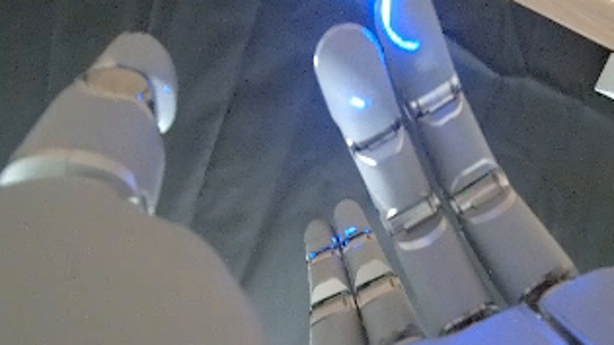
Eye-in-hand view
Question: In this picture, how far from the camera is the surface at (611, 248)? Use m. Just the number.
Answer: 0.530

Question: What's the distance to the surface at (219, 176) from the camera position? Use m. Just the number.
Answer: 0.577

Question: The surface at (305, 160) — depth? Use m. Just the number.
Answer: 0.560

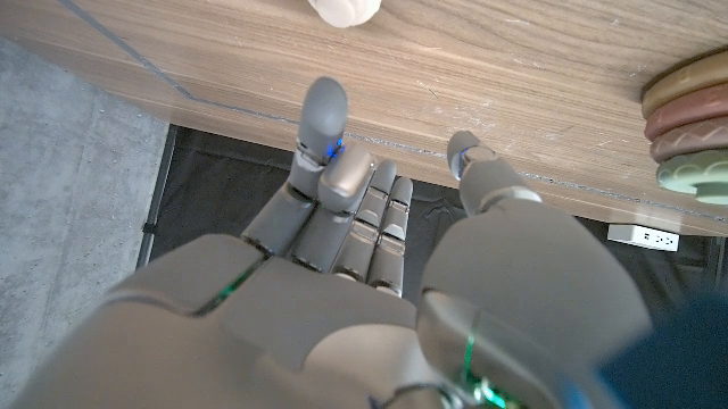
Question: In this picture, how far from the camera is the surface at (302, 24)? Use m. Just the number.
Answer: 0.213

Question: What's the distance to the surface at (542, 169) from the camera position? Use m. Just the number.
Answer: 0.428

Question: The surface at (363, 138) — depth? Use m. Just the number.
Answer: 0.458

